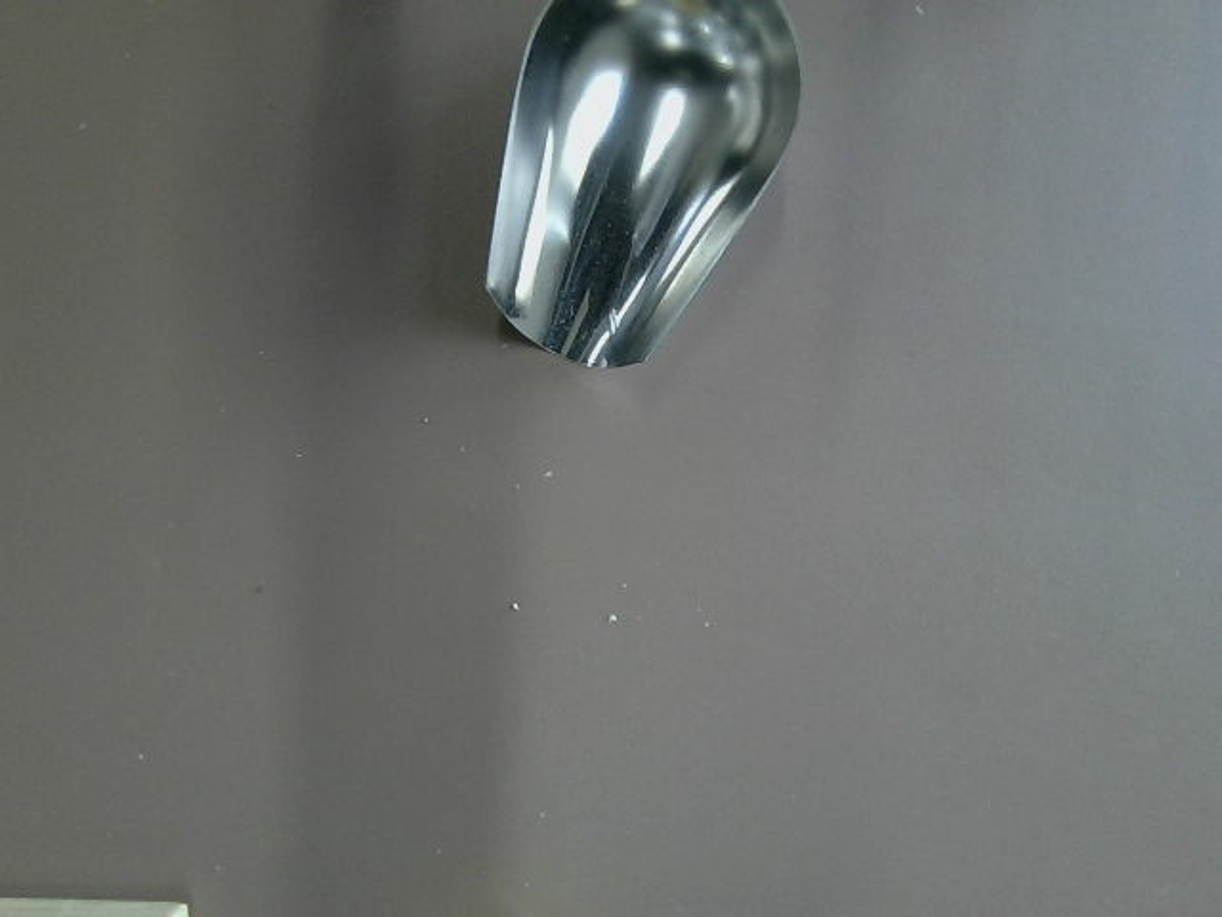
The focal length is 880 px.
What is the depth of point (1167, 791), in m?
0.348
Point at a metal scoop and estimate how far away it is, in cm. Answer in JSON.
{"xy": [655, 106], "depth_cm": 31.5}
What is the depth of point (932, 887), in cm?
35.5
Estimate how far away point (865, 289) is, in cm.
34.1
